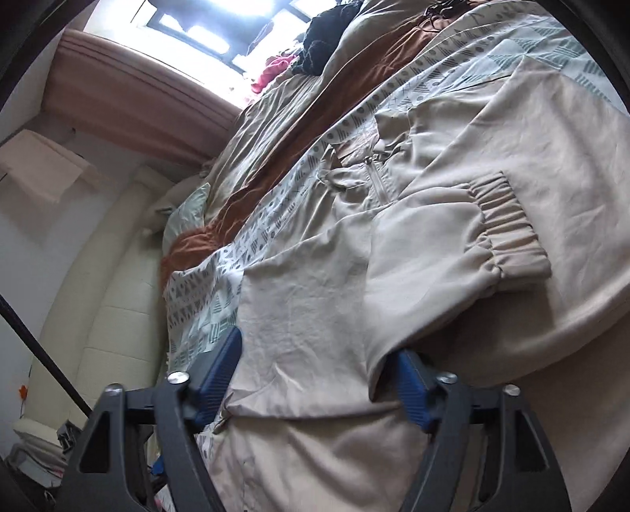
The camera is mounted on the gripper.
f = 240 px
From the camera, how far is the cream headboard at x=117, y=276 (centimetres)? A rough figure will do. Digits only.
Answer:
96
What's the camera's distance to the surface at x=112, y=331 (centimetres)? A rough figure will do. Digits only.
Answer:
81
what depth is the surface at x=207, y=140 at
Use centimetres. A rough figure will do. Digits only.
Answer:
124
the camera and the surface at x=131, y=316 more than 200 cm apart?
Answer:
No.
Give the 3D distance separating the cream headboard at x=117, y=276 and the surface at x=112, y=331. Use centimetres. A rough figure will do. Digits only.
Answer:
29
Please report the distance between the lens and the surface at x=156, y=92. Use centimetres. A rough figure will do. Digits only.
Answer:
96
